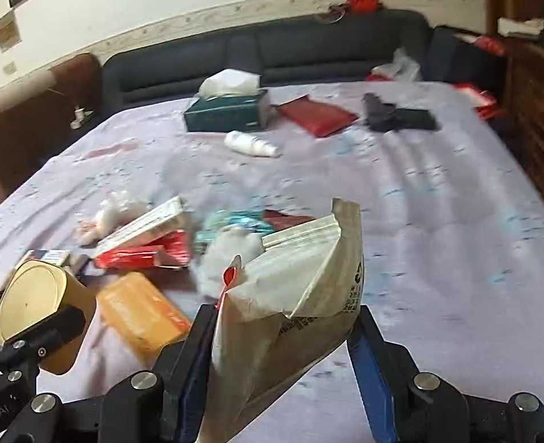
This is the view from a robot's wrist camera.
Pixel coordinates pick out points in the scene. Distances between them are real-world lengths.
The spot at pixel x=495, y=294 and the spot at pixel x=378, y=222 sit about 0.139 m from each other.
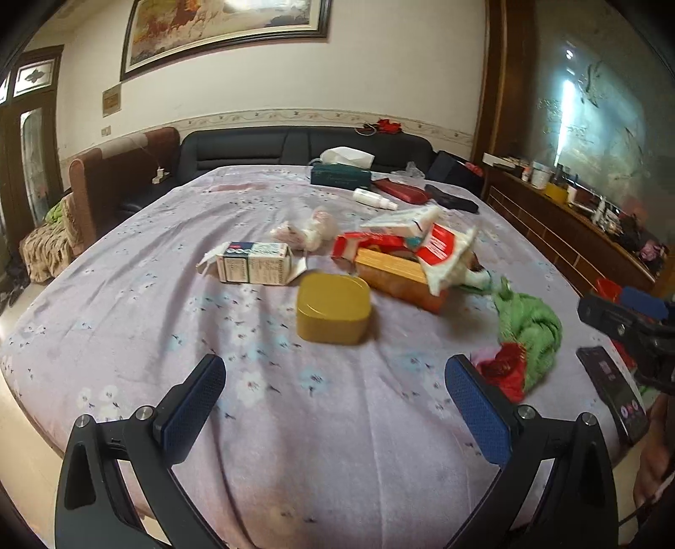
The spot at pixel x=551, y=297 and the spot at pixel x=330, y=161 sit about 0.563 m from each other.
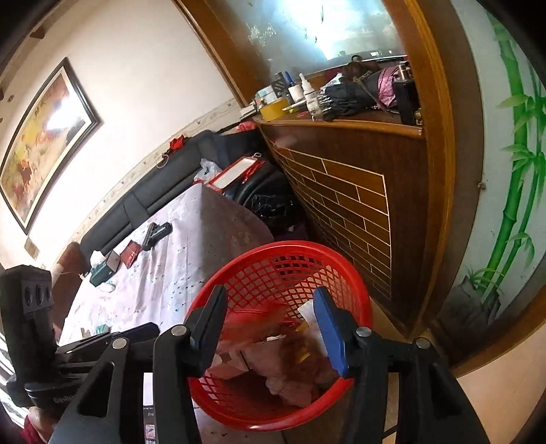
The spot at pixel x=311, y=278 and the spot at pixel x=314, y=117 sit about 0.343 m from each other.
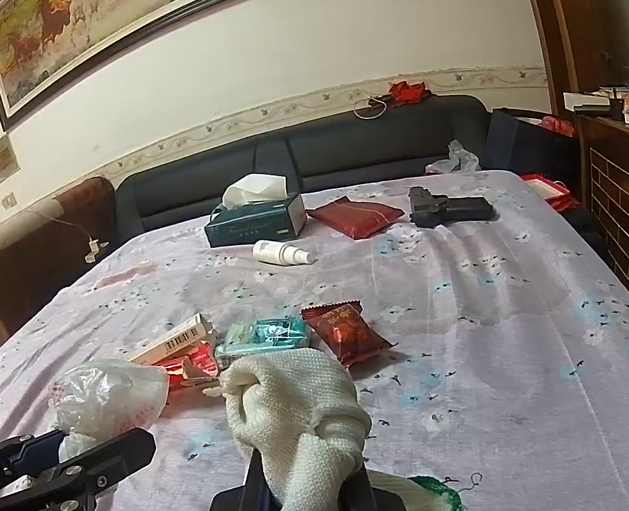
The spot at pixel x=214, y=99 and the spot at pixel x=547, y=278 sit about 1.865 m from each other.
